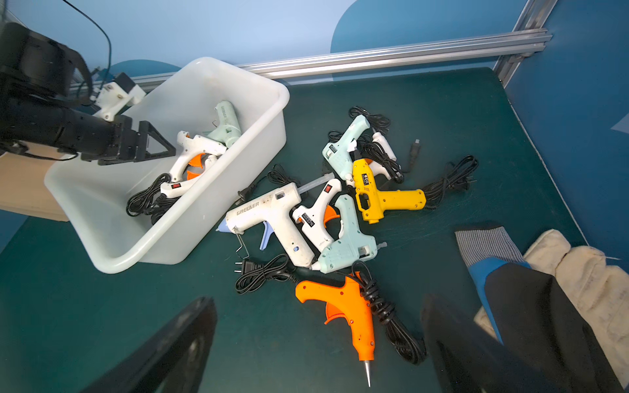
Is the yellow glue gun near (381,201) positioned less than 0.8 m from the arm's fingertips? -> yes
